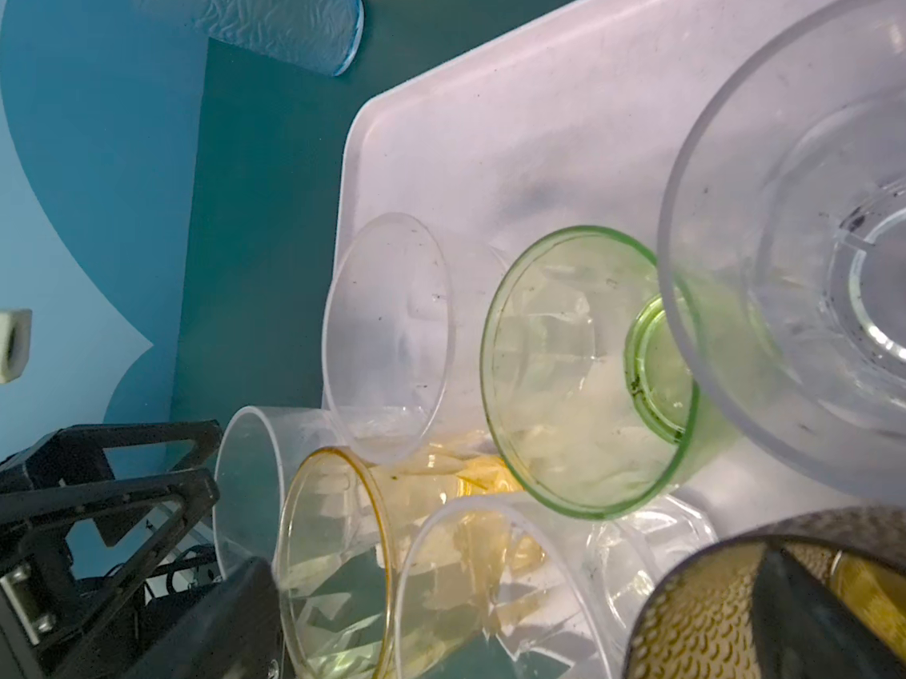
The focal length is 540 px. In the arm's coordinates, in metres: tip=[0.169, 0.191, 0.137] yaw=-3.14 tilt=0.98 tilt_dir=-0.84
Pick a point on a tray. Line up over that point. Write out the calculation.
Tray: at (532, 137)
Where the gripper would land: (761, 485)
Gap right in the image ≈ -0.097 m
Gap up in the image ≈ 0.149 m
Image right, in the arm's axes = (cos(yaw), sin(yaw)) = (cos(-3.14), sin(-3.14)) = (-1.000, -0.002)
Image up, in the arm's axes = (-sin(yaw), cos(yaw)) = (0.002, -1.000)
Move = gap right · image right + gap up · image up = -0.097 · (-1.000, -0.002) + 0.149 · (0.002, -1.000) = (0.097, -0.149) m
Goal = tip + move = (0.169, 0.191) + (0.097, -0.149) = (0.266, 0.042) m
Distance to move = √(0.097² + (-0.149)²) = 0.178 m
Lined up before moving (within 0.02 m)? 0.178 ≥ 0.02, so no
